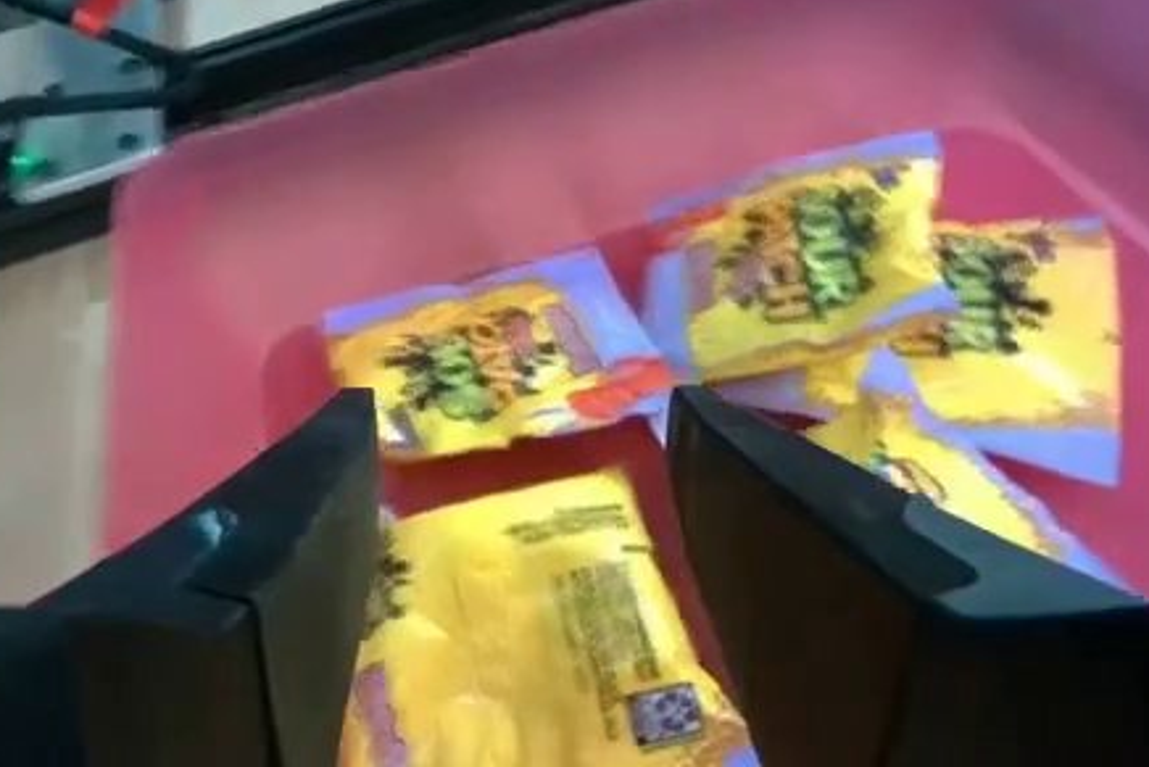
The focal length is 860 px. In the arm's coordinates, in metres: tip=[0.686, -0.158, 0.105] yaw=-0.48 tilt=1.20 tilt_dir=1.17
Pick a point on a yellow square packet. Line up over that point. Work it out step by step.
Yellow square packet: at (536, 612)
Where the gripper would land: (603, 714)
Gap right in the image: about -0.009 m
Gap up in the image: about 0.009 m
Image right, in the arm's axes = (cos(yaw), sin(yaw)) = (cos(-0.48), sin(-0.48)) = (0.887, -0.462)
Image up, in the arm's axes = (-sin(yaw), cos(yaw)) = (0.462, 0.887)
Move = gap right * image right + gap up * image up = -0.009 * (0.887, -0.462) + 0.009 * (0.462, 0.887) = (-0.004, 0.012) m
New position = tip + move = (0.686, -0.158) + (-0.004, 0.012) = (0.682, -0.146) m
Distance to move = sqrt((-0.004)^2 + 0.012^2) = 0.013 m
Already lined up (within 0.02 m)? 0.013 < 0.02, so yes
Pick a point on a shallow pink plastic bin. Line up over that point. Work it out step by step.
Shallow pink plastic bin: at (1102, 3)
Where the gripper would land: (603, 714)
Gap right in the image: about 0.145 m
Gap up in the image: about 0.139 m
Image right, in the arm's axes = (cos(yaw), sin(yaw)) = (cos(-0.48), sin(-0.48)) = (0.887, -0.462)
Image up, in the arm's axes = (-sin(yaw), cos(yaw)) = (0.462, 0.887)
Move = gap right * image right + gap up * image up = 0.145 * (0.887, -0.462) + 0.139 * (0.462, 0.887) = (0.193, 0.056) m
New position = tip + move = (0.686, -0.158) + (0.193, 0.056) = (0.879, -0.102) m
Distance to move = sqrt(0.193^2 + 0.056^2) = 0.201 m
Already lined up (within 0.02 m)? 0.201 >= 0.02, so no
